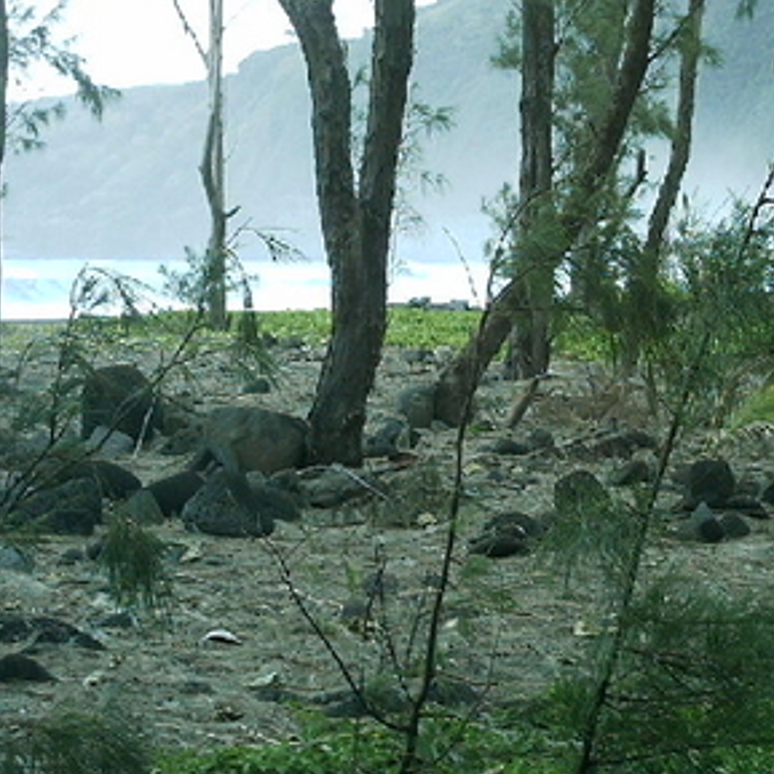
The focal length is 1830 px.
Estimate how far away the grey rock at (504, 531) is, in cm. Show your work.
Edge pixels: (472, 538), (539, 537)
Real size ≈ 29.6 cm
Size in pixels = √((539 - 472)² + (538 - 537)²) = 67 px
Distance = focal length · real size / size in pixels = 1830 · 29.6 / 67 = 808.5 cm
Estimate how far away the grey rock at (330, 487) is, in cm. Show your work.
Edge pixels: (297, 492), (370, 483)
Real size ≈ 40.2 cm
Size in pixels = √((370 - 297)² + (492 - 483)²) = 74 px
Distance = focal length · real size / size in pixels = 1830 · 40.2 / 74 = 994.1 cm
